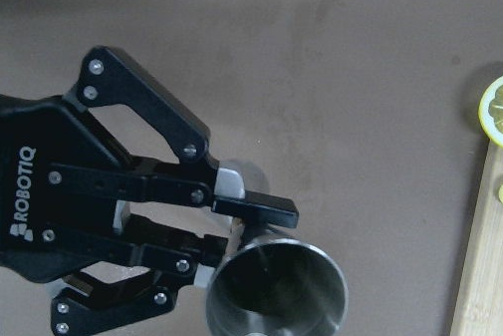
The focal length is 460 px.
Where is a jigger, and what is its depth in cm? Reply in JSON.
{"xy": [277, 291], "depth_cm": 18.0}
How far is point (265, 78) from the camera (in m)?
0.381
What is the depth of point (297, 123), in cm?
37.9
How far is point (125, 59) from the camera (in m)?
0.180
